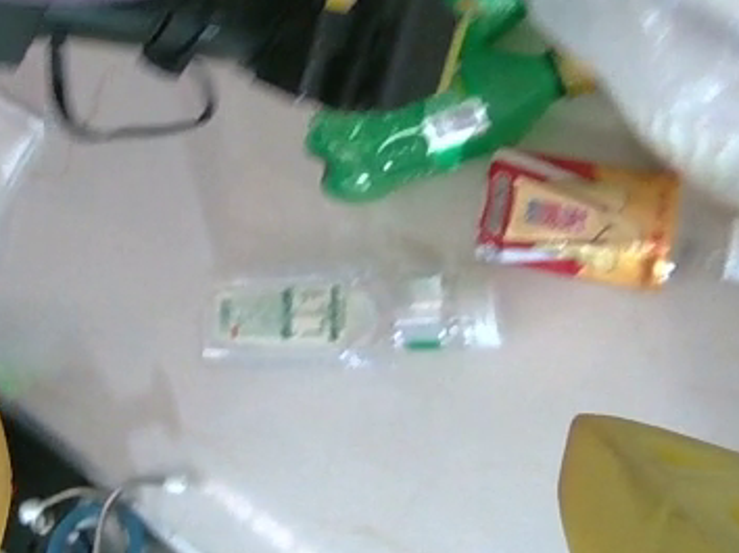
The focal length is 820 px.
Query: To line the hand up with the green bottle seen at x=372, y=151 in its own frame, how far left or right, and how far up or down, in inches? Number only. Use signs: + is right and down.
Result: +1.9, +4.9
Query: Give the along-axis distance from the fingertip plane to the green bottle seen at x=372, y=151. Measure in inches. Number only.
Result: 13.2
